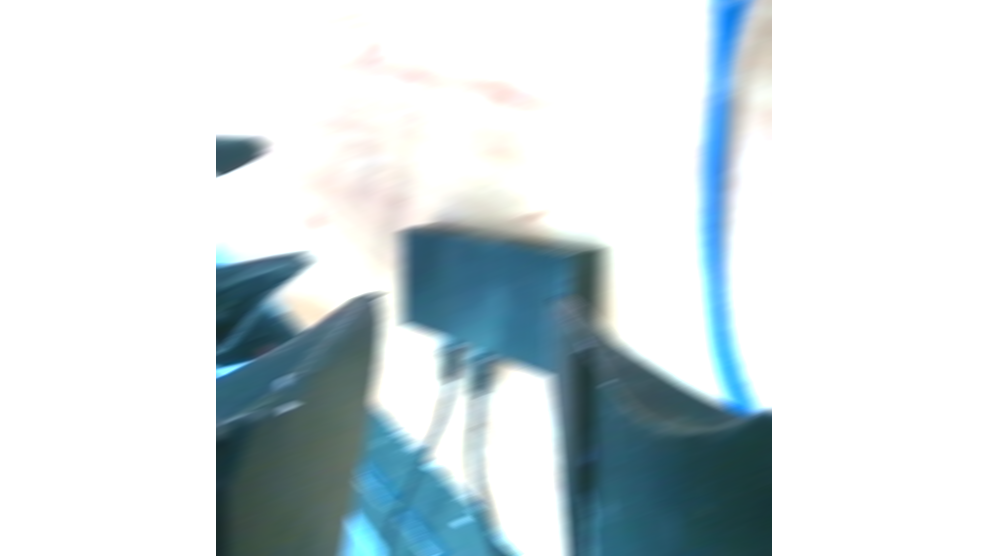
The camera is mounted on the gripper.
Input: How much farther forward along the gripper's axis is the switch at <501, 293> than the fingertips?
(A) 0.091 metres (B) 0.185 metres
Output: (A)
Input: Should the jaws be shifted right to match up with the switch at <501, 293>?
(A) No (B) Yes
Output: (B)
